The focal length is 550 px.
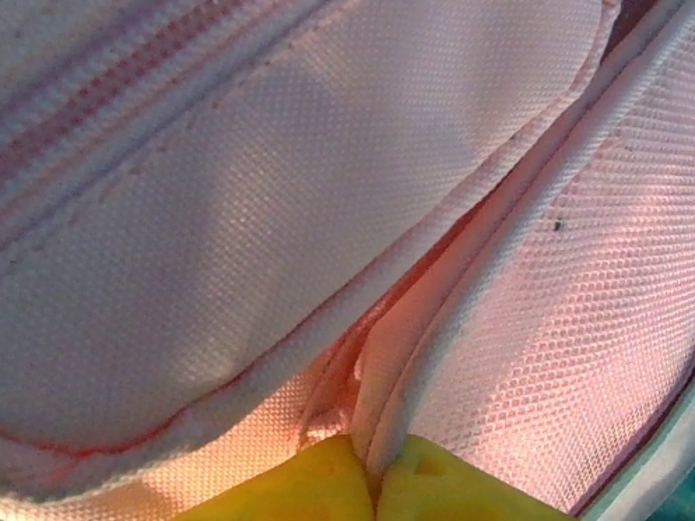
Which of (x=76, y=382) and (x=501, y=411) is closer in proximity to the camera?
(x=76, y=382)

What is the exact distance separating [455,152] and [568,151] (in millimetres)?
23

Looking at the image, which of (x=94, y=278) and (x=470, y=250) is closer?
(x=94, y=278)

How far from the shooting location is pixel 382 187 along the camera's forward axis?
0.081 metres

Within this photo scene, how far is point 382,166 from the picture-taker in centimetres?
7.9

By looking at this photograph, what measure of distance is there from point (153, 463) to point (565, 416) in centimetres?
7.9

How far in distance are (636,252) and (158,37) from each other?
0.305 feet

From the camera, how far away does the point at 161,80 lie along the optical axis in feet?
0.208

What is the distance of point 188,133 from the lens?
0.065 metres

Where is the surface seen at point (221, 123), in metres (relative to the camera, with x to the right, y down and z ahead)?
(-0.015, -0.017, 0.067)

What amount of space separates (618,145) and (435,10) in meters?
0.046

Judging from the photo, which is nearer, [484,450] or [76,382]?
[76,382]

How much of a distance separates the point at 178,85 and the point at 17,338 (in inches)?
1.35

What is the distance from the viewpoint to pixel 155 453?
0.245 ft

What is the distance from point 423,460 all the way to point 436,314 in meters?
0.023

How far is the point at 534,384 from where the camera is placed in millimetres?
102

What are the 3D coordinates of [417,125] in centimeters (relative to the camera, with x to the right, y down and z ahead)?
(1.0, -2.0, 8.0)

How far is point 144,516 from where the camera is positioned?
0.082 metres

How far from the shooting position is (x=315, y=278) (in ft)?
0.267

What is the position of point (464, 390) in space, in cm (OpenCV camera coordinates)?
(2.1, 2.3, 9.4)

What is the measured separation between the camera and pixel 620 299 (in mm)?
106
